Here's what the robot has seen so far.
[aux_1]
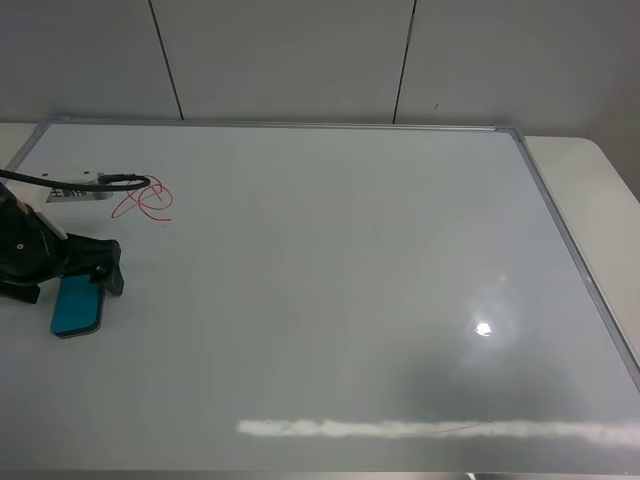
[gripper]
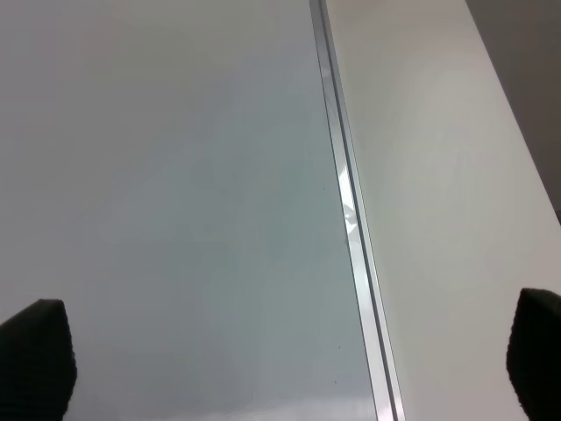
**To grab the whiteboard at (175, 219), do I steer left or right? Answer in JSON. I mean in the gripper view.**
{"result": "left"}

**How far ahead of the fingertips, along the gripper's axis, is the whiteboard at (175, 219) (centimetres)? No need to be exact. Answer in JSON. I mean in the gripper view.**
{"result_cm": 29}

